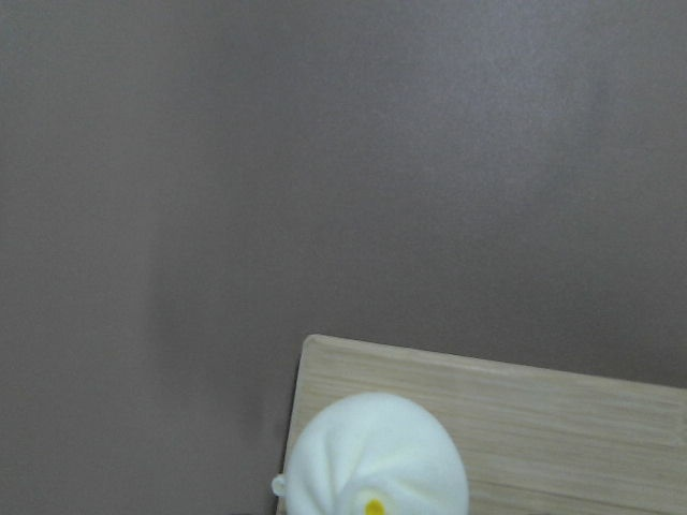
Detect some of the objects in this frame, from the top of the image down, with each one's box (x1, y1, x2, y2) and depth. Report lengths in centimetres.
wooden board: [286, 336, 687, 515], 17.7 cm
white bun: [273, 393, 468, 515], 14.8 cm

